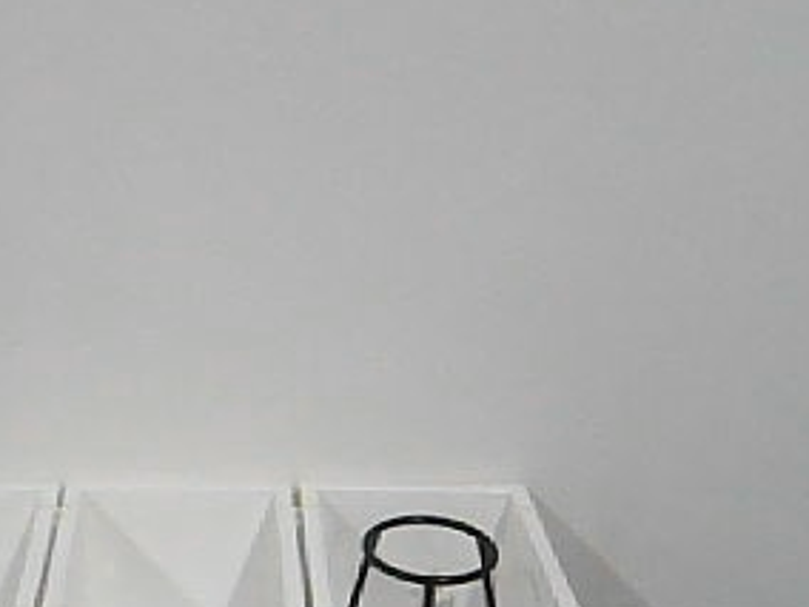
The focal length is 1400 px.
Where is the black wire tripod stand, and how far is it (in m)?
(374, 565), 0.954 m
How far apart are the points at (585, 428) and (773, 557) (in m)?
0.178
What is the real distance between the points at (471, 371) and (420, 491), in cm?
8.8
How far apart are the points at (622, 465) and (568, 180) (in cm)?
19.9
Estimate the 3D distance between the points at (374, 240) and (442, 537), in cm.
20.8
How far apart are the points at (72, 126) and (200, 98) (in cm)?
8.1
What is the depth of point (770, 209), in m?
0.886
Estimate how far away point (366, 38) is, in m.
0.837
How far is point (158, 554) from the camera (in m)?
0.967
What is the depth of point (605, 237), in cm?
88.8
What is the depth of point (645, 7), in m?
0.834
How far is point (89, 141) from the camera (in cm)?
86.2
